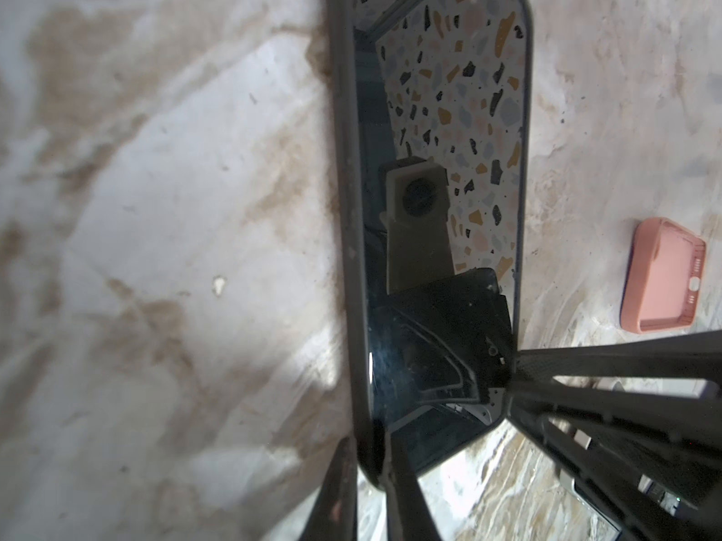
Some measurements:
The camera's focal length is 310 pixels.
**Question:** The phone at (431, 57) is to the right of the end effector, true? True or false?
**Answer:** true

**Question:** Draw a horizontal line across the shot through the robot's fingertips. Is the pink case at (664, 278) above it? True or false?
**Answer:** true

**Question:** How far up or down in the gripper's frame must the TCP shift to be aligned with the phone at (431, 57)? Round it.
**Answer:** up: 10 cm

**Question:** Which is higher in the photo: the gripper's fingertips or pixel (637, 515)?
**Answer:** the gripper's fingertips

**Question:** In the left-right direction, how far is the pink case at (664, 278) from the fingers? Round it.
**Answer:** right: 24 cm

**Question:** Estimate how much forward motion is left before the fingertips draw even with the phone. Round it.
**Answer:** 5 cm

